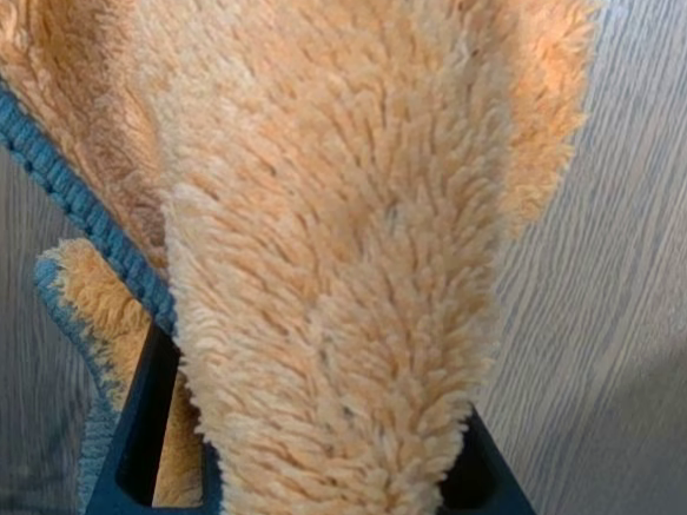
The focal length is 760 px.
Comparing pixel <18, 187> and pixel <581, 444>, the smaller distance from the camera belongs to pixel <18, 187>.
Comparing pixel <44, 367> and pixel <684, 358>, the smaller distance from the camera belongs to pixel <44, 367>.
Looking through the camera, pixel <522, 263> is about 47.8 centimeters away.
